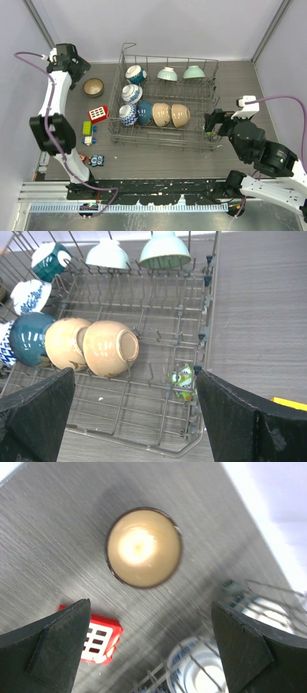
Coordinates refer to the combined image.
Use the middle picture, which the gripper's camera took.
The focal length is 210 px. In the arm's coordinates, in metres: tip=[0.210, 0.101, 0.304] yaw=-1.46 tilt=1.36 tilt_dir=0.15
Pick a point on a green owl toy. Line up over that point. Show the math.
Green owl toy: pixel (184, 378)
Where the gripper would land: (164, 424)
Error right in the picture ~ 0.043 m
Error up in the picture ~ 0.090 m
Picture right, in the arm's axes = (cos(yaw), sin(yaw)) = (cos(-1.46), sin(-1.46)) = (0.111, -0.994)
Picture up, in the arm's axes = (-sin(yaw), cos(yaw)) = (0.994, 0.111)
Move = error right * picture right + error up * picture up = 0.043 * (0.111, -0.994) + 0.090 * (0.994, 0.111) = (0.094, -0.033) m
Goal = tip + move = (0.210, 0.101) + (0.094, -0.033) = (0.304, 0.068) m
Length of the move = sqrt(0.094**2 + (-0.033)**2) = 0.100 m
Lined up before the move (within 0.02 m)? 0.100 >= 0.02, so no
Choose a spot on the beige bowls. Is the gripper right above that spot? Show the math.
Beige bowls: pixel (110, 347)
Where the gripper would land: (164, 424)
Error right in the picture ~ -0.080 m
Error up in the picture ~ 0.118 m
Picture right, in the arm's axes = (cos(yaw), sin(yaw)) = (cos(-1.46), sin(-1.46)) = (0.111, -0.994)
Picture up, in the arm's axes = (-sin(yaw), cos(yaw)) = (0.994, 0.111)
Move = error right * picture right + error up * picture up = -0.080 * (0.111, -0.994) + 0.118 * (0.994, 0.111) = (0.108, 0.093) m
Goal = tip + move = (0.210, 0.101) + (0.108, 0.093) = (0.318, 0.194) m
Length of the move = sqrt(0.108**2 + 0.093**2) = 0.143 m
Lined up (within 0.02 m)? 0.143 >= 0.02, so no
